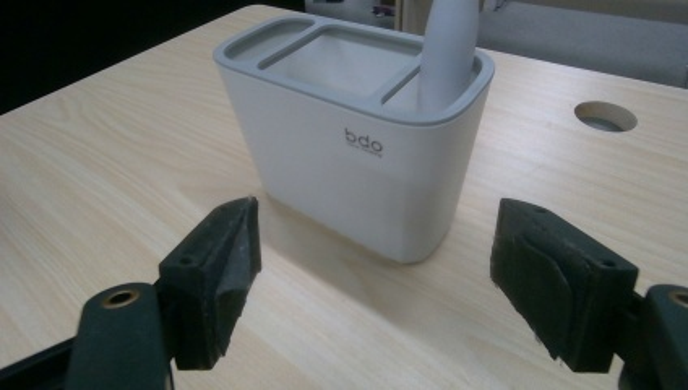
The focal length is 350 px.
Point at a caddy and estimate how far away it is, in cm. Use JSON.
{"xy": [357, 155], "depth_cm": 17.3}
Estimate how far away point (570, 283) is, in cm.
7.0
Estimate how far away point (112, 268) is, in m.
0.242
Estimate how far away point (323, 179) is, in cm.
20.9
